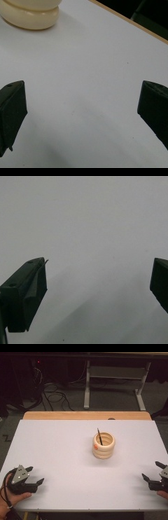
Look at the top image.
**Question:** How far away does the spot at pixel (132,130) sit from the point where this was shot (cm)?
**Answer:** About 18.3 centimetres from the camera.

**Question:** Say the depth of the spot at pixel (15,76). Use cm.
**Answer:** 17.3 centimetres.

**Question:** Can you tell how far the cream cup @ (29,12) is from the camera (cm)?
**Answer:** It's about 21.4 centimetres away.

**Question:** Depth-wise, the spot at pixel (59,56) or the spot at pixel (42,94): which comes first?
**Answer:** The closer one is the spot at pixel (42,94).

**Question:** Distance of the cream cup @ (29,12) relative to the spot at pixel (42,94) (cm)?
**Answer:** My estimate is 13.0 centimetres.

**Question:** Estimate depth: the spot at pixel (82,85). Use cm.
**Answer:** Estimated at 20.1 centimetres.

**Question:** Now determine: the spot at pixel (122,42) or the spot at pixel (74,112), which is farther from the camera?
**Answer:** The more distant is the spot at pixel (122,42).

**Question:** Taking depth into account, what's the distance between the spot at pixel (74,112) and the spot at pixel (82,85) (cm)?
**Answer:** Roughly 4.4 centimetres.

